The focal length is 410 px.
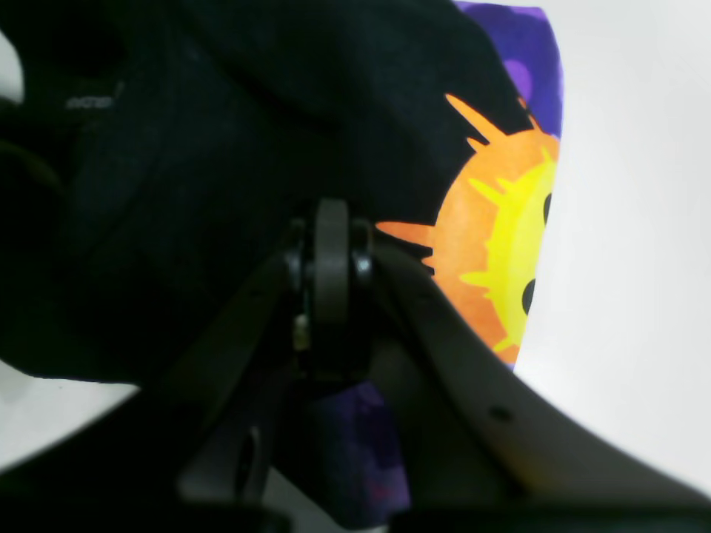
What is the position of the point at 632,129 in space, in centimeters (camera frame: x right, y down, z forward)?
(11.8, -5.9, 17.8)

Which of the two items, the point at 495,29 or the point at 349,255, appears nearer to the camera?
the point at 349,255

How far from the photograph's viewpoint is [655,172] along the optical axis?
0.574 ft

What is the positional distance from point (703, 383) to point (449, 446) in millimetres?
159

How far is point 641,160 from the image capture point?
0.176 m

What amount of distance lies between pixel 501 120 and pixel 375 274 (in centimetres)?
7.6

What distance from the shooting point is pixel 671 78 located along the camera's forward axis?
0.587 feet

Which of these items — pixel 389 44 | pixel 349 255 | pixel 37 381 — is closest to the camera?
pixel 349 255

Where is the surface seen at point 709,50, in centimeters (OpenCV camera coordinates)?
(15.1, -9.3, 17.9)

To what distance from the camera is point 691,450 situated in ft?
0.527

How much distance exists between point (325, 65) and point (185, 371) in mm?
117

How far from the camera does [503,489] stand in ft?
0.159

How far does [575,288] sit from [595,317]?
0.014m

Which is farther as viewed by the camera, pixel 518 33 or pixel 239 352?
pixel 518 33

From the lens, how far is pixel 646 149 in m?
0.176

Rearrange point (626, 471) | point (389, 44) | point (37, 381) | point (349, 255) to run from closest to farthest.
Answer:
1. point (626, 471)
2. point (349, 255)
3. point (389, 44)
4. point (37, 381)

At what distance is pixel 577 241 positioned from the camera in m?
0.175

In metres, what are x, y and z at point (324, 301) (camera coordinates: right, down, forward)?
(-0.007, 0.008, 0.090)

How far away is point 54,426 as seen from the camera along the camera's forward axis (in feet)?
0.627

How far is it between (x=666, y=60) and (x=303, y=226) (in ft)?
0.605

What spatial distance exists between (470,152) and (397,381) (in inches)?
3.23

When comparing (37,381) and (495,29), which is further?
(37,381)

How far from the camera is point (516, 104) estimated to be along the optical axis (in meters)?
0.135
